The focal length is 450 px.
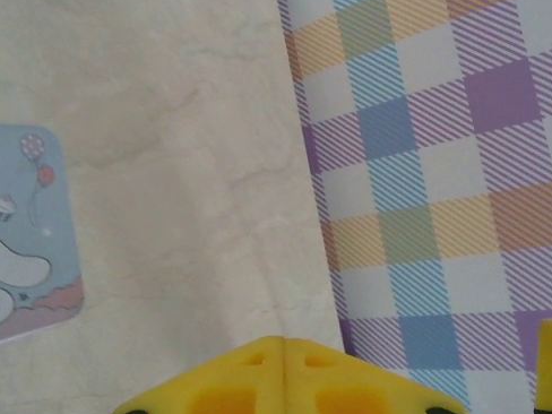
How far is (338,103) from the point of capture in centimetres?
76.5

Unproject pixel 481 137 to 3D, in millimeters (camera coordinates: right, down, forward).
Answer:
(302, -102, 644)

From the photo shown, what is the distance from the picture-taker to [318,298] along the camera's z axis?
2.254ft

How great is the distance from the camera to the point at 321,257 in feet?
2.35

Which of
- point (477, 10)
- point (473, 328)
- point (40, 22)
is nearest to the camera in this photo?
point (40, 22)

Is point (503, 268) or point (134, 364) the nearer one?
point (134, 364)

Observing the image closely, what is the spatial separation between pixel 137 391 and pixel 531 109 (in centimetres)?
60.2

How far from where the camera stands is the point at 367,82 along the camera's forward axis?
28.83 inches

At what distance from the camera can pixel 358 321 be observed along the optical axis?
77.7cm

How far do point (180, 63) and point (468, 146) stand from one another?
429mm

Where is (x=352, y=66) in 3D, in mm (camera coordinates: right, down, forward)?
(129, -239, 744)

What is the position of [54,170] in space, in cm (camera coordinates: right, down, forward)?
(-14.7, -2.5, 29.6)

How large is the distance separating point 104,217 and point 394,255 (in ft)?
1.59

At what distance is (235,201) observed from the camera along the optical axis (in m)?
0.56

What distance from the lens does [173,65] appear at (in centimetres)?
51.3

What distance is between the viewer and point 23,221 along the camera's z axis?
274mm

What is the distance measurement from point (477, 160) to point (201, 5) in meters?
0.45

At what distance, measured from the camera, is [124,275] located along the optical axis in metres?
0.41

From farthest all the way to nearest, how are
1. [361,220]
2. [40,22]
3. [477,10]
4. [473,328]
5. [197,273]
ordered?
[361,220] → [473,328] → [477,10] → [197,273] → [40,22]

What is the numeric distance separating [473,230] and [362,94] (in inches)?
11.06

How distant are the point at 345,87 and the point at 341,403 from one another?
2.400 ft

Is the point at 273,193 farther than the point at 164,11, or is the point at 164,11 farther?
the point at 273,193
